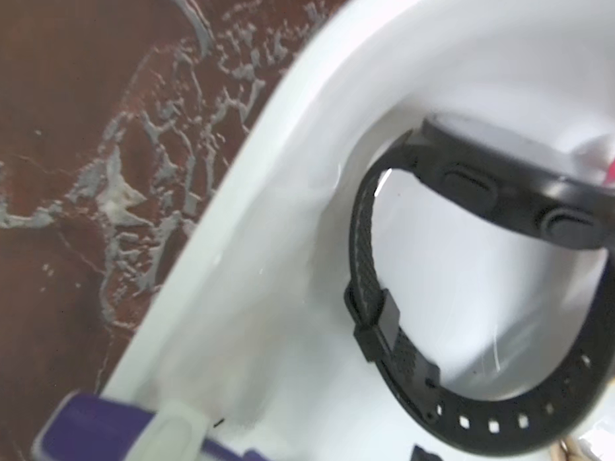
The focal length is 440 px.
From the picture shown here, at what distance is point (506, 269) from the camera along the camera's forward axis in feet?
0.396

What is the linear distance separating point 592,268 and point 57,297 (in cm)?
17.3

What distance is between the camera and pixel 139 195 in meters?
0.151

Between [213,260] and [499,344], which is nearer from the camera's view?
[213,260]

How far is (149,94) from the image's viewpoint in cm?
14.6

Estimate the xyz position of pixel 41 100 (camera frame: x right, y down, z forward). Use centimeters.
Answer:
(-9.4, -4.4, 15.6)

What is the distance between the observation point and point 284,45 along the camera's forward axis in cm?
13.3

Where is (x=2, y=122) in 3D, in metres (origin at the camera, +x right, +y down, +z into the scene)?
(-0.111, -0.037, 0.161)

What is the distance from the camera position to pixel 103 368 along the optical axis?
0.162 m

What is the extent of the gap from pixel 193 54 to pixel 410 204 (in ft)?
0.267

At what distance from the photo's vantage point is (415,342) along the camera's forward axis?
129 mm

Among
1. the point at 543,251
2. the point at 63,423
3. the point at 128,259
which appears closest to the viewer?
the point at 63,423

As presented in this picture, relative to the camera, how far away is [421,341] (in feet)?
0.422

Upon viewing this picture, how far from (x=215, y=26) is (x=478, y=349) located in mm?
120

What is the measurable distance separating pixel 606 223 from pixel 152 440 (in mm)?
86

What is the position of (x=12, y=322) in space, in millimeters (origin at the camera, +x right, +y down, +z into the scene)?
(-113, 33, 170)

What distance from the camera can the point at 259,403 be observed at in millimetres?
141

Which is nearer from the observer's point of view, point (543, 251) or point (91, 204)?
point (543, 251)

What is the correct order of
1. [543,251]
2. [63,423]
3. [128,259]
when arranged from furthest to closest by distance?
[128,259] → [543,251] → [63,423]

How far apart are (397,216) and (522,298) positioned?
0.039m

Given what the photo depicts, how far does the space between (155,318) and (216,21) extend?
0.318 ft

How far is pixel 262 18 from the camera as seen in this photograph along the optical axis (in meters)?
0.134
